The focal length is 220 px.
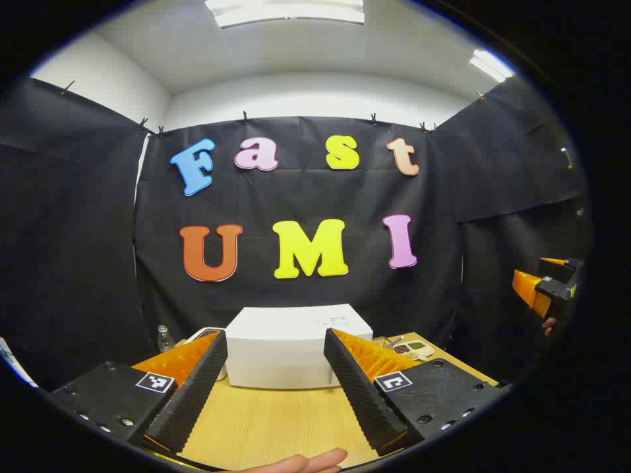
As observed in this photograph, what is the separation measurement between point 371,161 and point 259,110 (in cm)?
73.8

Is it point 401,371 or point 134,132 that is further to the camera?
point 134,132

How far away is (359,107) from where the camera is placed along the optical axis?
3.652 ft

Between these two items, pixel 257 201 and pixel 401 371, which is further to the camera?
pixel 257 201

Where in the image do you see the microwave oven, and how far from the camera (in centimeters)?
(297, 352), 44.7 centimeters

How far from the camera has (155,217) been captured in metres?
0.811

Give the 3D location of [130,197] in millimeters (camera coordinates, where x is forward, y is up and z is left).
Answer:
(731, 231, 899)

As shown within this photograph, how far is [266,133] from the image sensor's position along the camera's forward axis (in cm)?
98.3

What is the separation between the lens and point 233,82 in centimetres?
113.2

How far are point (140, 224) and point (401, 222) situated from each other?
1.302 metres

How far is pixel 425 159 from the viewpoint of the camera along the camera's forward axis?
42.67 inches

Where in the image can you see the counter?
[268, 421]

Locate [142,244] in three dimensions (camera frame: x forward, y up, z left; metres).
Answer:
(0.767, -0.039, 0.831)

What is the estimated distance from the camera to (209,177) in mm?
903

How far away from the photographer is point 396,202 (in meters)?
1.024

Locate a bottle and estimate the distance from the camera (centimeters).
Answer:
(163, 338), 44.6 centimeters

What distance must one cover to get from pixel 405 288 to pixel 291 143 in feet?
3.280

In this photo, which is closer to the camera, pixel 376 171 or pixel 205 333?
pixel 205 333

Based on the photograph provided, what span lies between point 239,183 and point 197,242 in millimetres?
377

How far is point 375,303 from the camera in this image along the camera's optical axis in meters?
0.919
